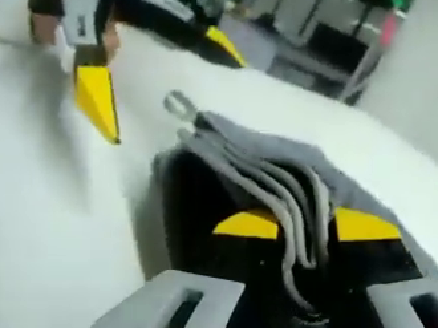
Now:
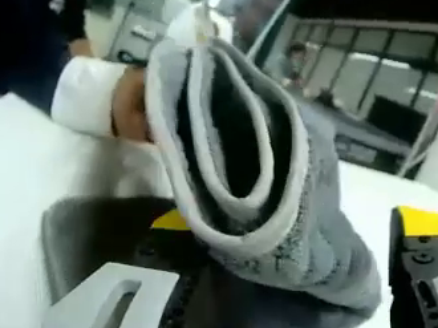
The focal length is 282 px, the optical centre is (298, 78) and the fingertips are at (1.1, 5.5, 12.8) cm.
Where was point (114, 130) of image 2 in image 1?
[33, 34]
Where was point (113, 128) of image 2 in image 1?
[32, 31]
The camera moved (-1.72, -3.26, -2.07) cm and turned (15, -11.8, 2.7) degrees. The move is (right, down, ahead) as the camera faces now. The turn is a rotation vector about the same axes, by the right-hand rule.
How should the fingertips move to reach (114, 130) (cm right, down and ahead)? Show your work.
Match in image 1: (33, 34)
Lens distortion: too large to triangulate
Estimated depth ≈ 25.9 cm
Right of the camera ≈ -20.3 cm
Down from the camera ≈ 5.8 cm
Offset = (right, down, depth) - fingertips = (-20.3, 5.8, 25.9) - (1.1, 5.5, 12.8) = (-21.4, 0.3, 13.1) cm
Is that point where the fingertips would close? no
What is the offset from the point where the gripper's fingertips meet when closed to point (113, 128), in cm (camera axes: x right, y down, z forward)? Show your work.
Match in image 1: (32, 31)
Lens distortion: too large to triangulate
Estimated depth ≈ 25.8 cm
Right of the camera ≈ -20.3 cm
Down from the camera ≈ 5.5 cm
Offset = (right, down, depth) - fingertips = (-20.3, 5.5, 25.8) - (1.1, 5.5, 12.8) = (-21.4, 0.0, 13.0) cm
Is that point where the fingertips would close? no
